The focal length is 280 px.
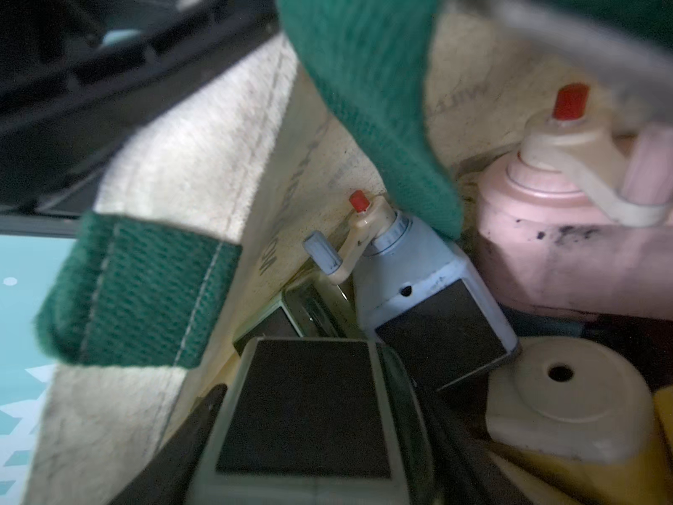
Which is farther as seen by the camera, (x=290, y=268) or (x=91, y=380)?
(x=290, y=268)

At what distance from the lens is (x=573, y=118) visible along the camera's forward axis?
0.099 m

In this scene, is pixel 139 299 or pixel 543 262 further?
pixel 543 262

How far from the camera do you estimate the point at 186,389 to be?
8.4 centimetres

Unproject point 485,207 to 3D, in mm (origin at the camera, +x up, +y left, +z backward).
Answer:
(18, -63, -124)

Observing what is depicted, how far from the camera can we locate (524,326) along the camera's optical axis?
13.9 cm

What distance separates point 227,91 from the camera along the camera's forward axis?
0.062 meters

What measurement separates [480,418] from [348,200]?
0.111 meters

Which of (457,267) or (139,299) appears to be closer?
(139,299)

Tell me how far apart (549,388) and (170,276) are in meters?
0.140

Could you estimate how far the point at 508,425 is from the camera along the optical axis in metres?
0.117

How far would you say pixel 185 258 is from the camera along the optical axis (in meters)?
0.068

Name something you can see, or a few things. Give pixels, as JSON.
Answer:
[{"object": "grey-green sharpener", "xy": [301, 406]}]

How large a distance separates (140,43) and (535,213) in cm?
13.0

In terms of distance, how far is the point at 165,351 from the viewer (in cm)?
7.5

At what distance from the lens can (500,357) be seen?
5.01 inches

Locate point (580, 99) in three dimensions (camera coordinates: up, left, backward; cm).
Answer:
(4.7, -8.1, -9.7)
